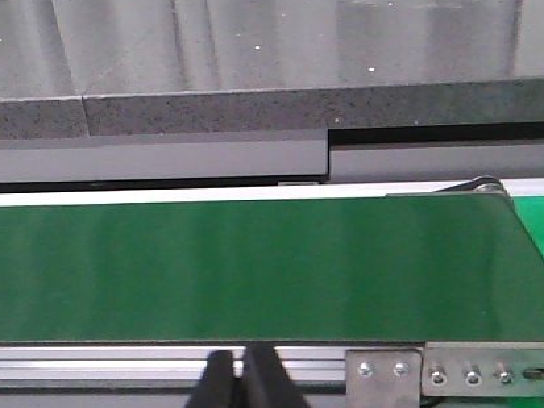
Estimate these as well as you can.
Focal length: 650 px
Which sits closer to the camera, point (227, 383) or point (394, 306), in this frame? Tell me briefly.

Point (227, 383) is the nearer one.

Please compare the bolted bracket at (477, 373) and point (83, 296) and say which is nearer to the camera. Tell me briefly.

It's the bolted bracket at (477, 373).

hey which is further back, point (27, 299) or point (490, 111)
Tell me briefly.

Point (490, 111) sits farther back.

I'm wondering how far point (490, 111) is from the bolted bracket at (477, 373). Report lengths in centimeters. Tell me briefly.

Close to 33.4 centimeters.

